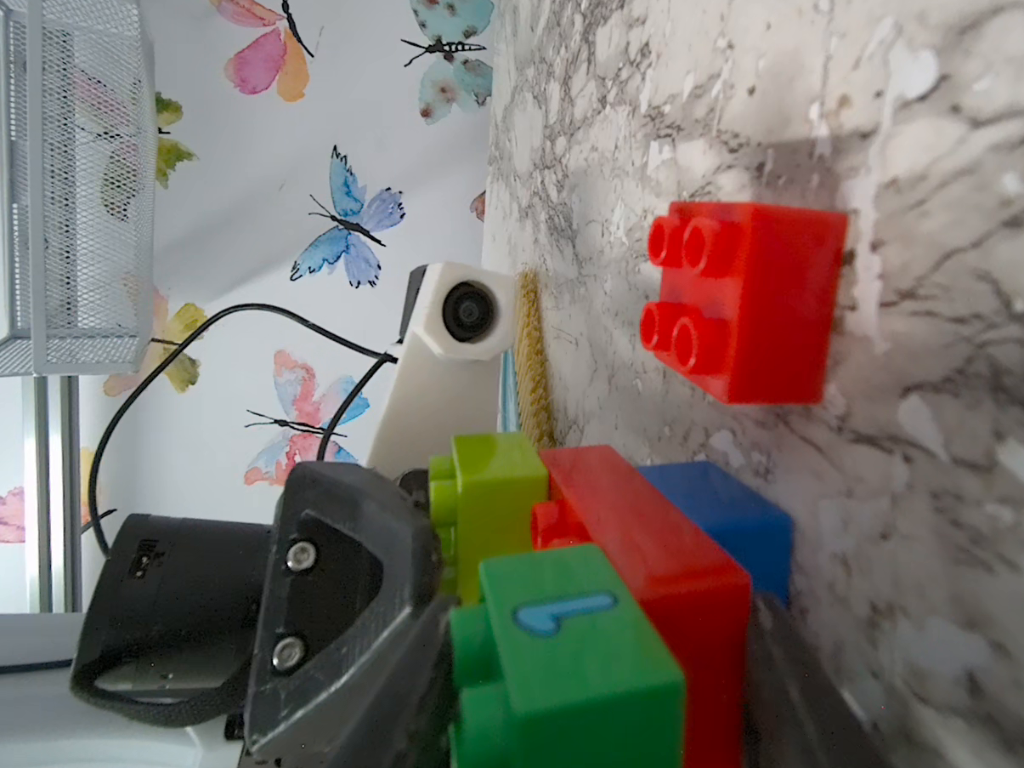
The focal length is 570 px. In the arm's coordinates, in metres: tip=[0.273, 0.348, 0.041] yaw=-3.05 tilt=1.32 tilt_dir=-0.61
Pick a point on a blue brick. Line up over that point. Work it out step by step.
Blue brick: pixel (727, 519)
Going straight down, the gripper lands at: (757, 616)
Error right in the picture: about 0.001 m
Error up in the picture: about 0.016 m
Picture right, in the arm's axes = (cos(yaw), sin(yaw)) = (cos(-3.05), sin(-3.05)) = (-0.996, -0.091)
Picture up, in the arm's axes = (-sin(yaw), cos(yaw)) = (0.091, -0.996)
Move = error right * picture right + error up * picture up = 0.001 * (-0.996, -0.091) + 0.016 * (0.091, -0.996) = (0.000, -0.016) m
Target = tip + move = (0.273, 0.348) + (0.000, -0.016) = (0.273, 0.332) m
Length of the move = sqrt(0.000^2 + (-0.016)^2) = 0.016 m
Lined up before moving (within 0.02 m)? 0.016 < 0.02, so yes
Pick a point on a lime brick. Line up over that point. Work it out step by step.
Lime brick: pixel (498, 497)
Going straight down, the gripper lands at: (757, 616)
Error right in the picture: about -0.024 m
Error up in the picture: about 0.018 m
Picture right, in the arm's axes = (cos(yaw), sin(yaw)) = (cos(-3.05), sin(-3.05)) = (-0.996, -0.091)
Picture up, in the arm's axes = (-sin(yaw), cos(yaw)) = (0.091, -0.996)
Move = error right * picture right + error up * picture up = -0.024 * (-0.996, -0.091) + 0.018 * (0.091, -0.996) = (0.026, -0.016) m
Target = tip + move = (0.273, 0.348) + (0.026, -0.016) = (0.299, 0.332) m
Length of the move = sqrt(0.026^2 + (-0.016)^2) = 0.031 m
Lined up before moving (within 0.02 m)? 0.031 >= 0.02, so no
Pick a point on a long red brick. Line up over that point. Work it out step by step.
Long red brick: pixel (651, 587)
Going straight down, the gripper lands at: (757, 616)
Error right in the picture: about 0.019 m (measured parallel to the ground, though from here the point appears left of the landing spot)
Error up in the picture: about 0.010 m
Picture right, in the arm's axes = (cos(yaw), sin(yaw)) = (cos(-3.05), sin(-3.05)) = (-0.996, -0.091)
Picture up, in the arm's axes = (-sin(yaw), cos(yaw)) = (0.091, -0.996)
Move = error right * picture right + error up * picture up = 0.019 * (-0.996, -0.091) + 0.010 * (0.091, -0.996) = (-0.018, -0.012) m
Target = tip + move = (0.273, 0.348) + (-0.018, -0.012) = (0.255, 0.336) m
Length of the move = sqrt((-0.018)^2 + (-0.012)^2) = 0.022 m
Lined up before moving (within 0.02 m)? 0.022 >= 0.02, so no
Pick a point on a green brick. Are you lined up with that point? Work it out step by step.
Green brick: pixel (564, 691)
Going straight down, the gripper lands at: (757, 616)
Error right in the picture: about 0.033 m (measured parallel to the ground, though from here the point appears left of the landing spot)
Error up in the picture: about 0.004 m
Picture right, in the arm's axes = (cos(yaw), sin(yaw)) = (cos(-3.05), sin(-3.05)) = (-0.996, -0.091)
Picture up, in the arm's axes = (-sin(yaw), cos(yaw)) = (0.091, -0.996)
Move = error right * picture right + error up * picture up = 0.033 * (-0.996, -0.091) + 0.004 * (0.091, -0.996) = (-0.033, -0.007) m
Target = tip + move = (0.273, 0.348) + (-0.033, -0.007) = (0.240, 0.341) m
Length of the move = sqrt((-0.033)^2 + (-0.007)^2) = 0.034 m
Lined up (within 0.02 m)? 0.034 >= 0.02, so no
